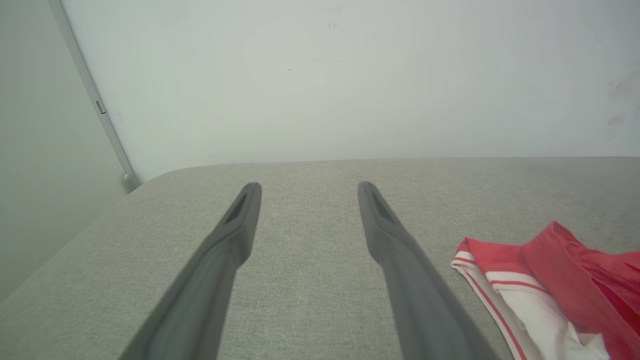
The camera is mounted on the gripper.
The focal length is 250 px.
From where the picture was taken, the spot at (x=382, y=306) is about 215 mm away.
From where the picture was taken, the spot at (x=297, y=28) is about 566 mm away.
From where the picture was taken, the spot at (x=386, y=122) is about 653 mm away.
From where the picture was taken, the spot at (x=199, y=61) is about 613 mm away.
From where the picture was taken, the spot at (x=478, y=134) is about 653 mm away.
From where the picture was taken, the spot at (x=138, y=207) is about 389 mm away.
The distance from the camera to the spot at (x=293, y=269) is 254 mm.
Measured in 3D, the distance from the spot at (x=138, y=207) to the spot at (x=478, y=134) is 783 mm.
